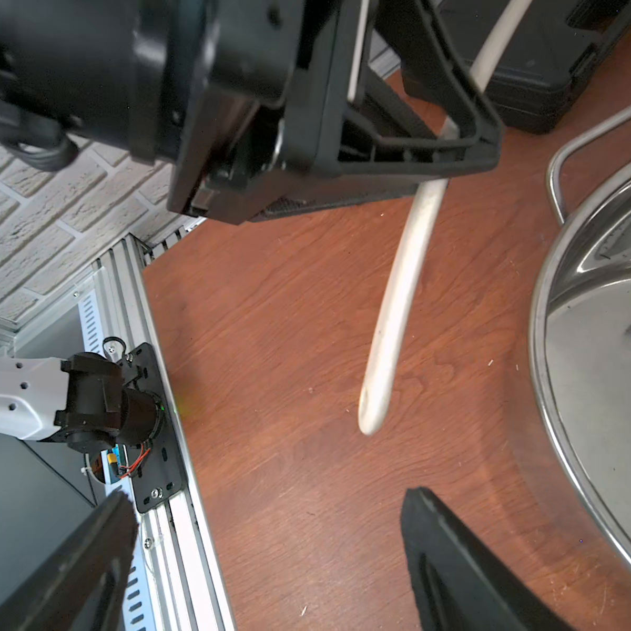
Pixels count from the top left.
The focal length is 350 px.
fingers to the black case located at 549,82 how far around 44.9 cm
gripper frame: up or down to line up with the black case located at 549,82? up
